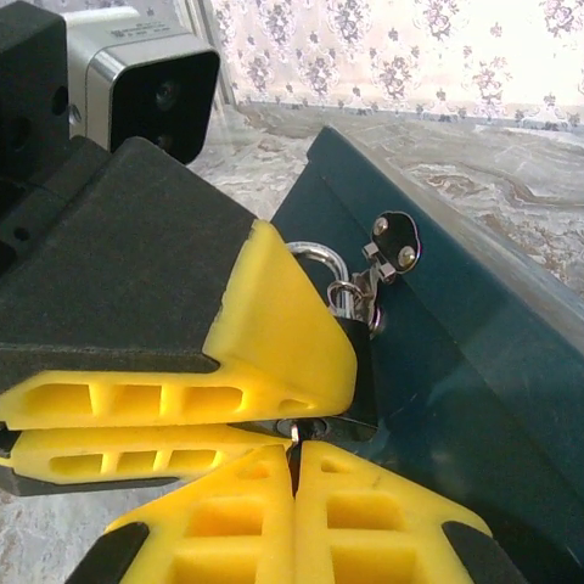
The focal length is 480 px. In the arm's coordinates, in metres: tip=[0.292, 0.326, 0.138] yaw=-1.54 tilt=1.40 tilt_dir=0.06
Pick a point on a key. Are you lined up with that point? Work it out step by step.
Key: at (293, 432)
Where the gripper would land if lowered straight down: (295, 472)
Error right in the picture ~ 0.000 m
Error up in the picture ~ 0.008 m
Picture right, in the arm's axes = (cos(yaw), sin(yaw)) = (cos(-1.54), sin(-1.54)) = (0.031, -1.000)
Picture up, in the arm's axes = (-sin(yaw), cos(yaw)) = (1.000, 0.031)
Move = error right * picture right + error up * picture up = 0.000 * (0.031, -1.000) + 0.008 * (1.000, 0.031) = (0.008, 0.000) m
New position = tip + move = (0.292, 0.326) + (0.008, 0.000) = (0.300, 0.326) m
Distance to move = sqrt(0.008**2 + 0.000**2) = 0.008 m
Lined up (within 0.02 m)? 0.008 < 0.02, so yes
